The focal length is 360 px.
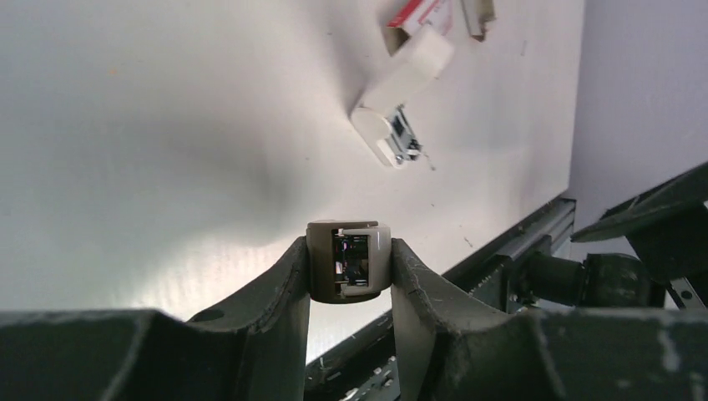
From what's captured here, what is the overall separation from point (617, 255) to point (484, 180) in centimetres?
21.0

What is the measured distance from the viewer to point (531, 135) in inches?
18.87

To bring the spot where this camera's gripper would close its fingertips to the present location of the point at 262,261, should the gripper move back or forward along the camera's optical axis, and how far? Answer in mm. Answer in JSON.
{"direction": "forward", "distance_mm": 32}

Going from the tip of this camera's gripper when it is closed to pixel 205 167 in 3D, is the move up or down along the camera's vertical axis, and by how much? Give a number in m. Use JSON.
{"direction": "up", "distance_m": 0.033}

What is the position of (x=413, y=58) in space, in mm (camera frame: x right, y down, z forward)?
(24, -62, 155)

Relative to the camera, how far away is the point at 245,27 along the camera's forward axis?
15.9 centimetres

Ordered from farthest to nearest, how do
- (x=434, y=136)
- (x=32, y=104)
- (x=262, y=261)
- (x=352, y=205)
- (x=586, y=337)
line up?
(x=434, y=136) → (x=352, y=205) → (x=262, y=261) → (x=32, y=104) → (x=586, y=337)

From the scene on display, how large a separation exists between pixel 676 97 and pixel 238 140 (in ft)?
2.466

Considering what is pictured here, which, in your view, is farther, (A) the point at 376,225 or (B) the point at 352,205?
(B) the point at 352,205

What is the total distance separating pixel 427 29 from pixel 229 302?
0.134m

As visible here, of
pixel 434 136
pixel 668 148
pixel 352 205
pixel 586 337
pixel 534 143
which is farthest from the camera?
pixel 668 148

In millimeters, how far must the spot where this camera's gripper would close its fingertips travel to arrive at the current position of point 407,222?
134

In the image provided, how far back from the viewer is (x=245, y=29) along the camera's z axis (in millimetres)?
159

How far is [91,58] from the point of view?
0.119 meters

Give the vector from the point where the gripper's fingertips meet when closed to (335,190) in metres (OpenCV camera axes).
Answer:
(-0.011, -0.025, 0.064)

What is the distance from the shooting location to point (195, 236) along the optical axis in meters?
0.154

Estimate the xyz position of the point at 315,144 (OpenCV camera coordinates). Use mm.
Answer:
(-23, -33, 198)

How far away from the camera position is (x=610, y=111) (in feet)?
2.177

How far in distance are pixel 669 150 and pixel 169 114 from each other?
78.6 cm

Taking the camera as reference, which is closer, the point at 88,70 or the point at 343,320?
the point at 88,70

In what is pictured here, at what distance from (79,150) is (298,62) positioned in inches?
4.11

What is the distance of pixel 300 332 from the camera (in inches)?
4.24

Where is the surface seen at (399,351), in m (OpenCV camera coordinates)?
(0.014, 0.048, 0.116)

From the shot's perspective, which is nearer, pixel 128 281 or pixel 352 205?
pixel 128 281

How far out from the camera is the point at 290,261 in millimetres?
112

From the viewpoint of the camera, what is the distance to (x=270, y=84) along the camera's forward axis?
0.172 meters

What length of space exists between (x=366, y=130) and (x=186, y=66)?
106 mm
